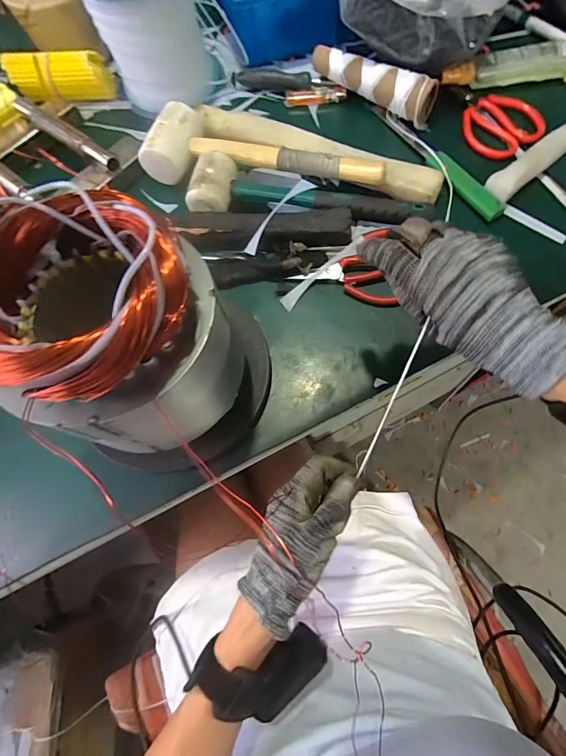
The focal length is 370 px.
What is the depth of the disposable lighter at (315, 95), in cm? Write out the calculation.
Opposite edges: (284, 99), (346, 91)
Real size ~ 8.9 cm
Size in pixels = sqrt((346 - 284)**2 + (99 - 91)**2) = 63 px
Depth = focal length * real size / size in pixels = 370 * 8.9 / 63 = 52.3 cm
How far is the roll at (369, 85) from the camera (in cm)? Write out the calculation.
Opposite edges: (312, 64), (433, 105)
Real size ~ 17.4 cm
Size in pixels = sqrt((433 - 312)**2 + (105 - 64)**2) = 128 px
Depth = focal length * real size / size in pixels = 370 * 17.4 / 128 = 50.3 cm
